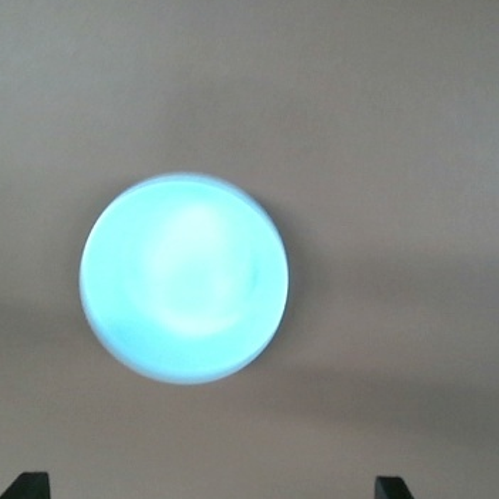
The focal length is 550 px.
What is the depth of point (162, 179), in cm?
31.0
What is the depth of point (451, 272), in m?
0.352
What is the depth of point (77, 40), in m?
0.328
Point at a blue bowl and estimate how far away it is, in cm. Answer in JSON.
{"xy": [184, 279], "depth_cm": 34.4}
